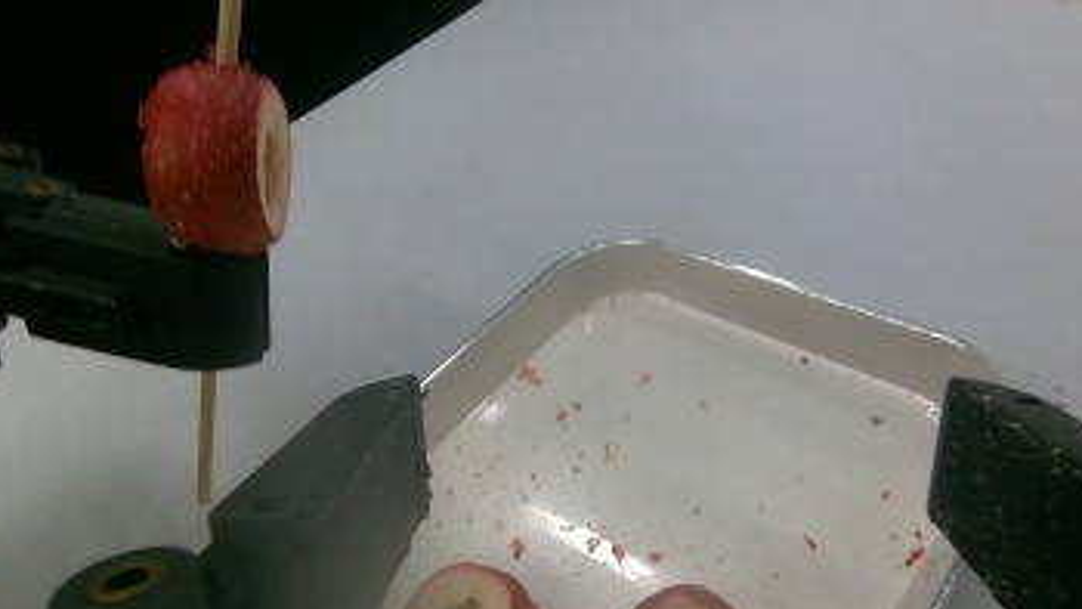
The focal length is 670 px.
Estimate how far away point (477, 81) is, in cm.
41.2
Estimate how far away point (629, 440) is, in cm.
19.3
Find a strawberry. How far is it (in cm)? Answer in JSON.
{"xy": [214, 122], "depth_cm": 10.3}
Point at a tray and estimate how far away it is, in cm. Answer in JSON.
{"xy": [684, 409], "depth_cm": 19.5}
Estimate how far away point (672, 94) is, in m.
0.336
